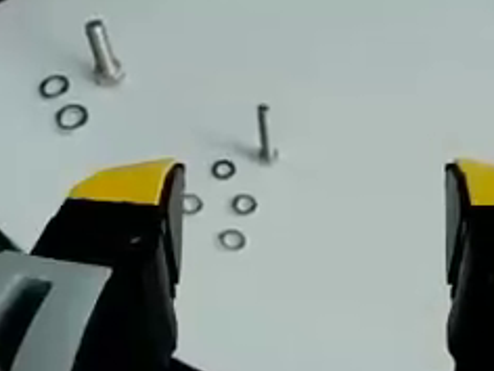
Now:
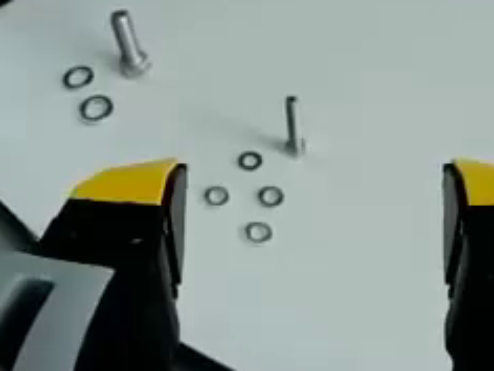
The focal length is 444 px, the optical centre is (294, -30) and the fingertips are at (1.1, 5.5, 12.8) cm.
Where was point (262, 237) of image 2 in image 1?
[236, 244]
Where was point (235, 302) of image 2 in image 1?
[216, 309]
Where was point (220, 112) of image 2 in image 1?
[195, 120]
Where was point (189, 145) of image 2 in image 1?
[164, 153]
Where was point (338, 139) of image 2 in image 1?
[313, 146]
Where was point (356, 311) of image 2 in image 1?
[334, 317]
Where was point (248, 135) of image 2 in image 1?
[221, 143]
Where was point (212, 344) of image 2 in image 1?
[191, 350]
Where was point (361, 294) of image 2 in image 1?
[338, 300]
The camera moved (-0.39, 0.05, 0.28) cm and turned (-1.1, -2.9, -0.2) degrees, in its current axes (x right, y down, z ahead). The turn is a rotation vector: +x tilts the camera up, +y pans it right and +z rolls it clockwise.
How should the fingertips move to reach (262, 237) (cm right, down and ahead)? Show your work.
In image 1: (236, 244)
Lens distortion: too large to triangulate
Estimated depth ~ 26.5 cm
Right of the camera ~ -2.2 cm
Down from the camera ~ 18.3 cm
From the fingertips = (right, down, depth) - fingertips = (-2.2, 18.3, 26.5) - (1.1, 5.5, 12.8) = (-3.3, 12.8, 13.7) cm
Between the fingers? no
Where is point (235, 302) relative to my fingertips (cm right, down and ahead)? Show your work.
In image 1: (216, 309)
Lens distortion: too large to triangulate
Estimated depth ~ 22.1 cm
Right of the camera ~ -3.8 cm
Down from the camera ~ 21.0 cm
From the fingertips = (right, down, depth) - fingertips = (-3.8, 21.0, 22.1) - (1.1, 5.5, 12.8) = (-4.9, 15.5, 9.3) cm
Between the fingers? no
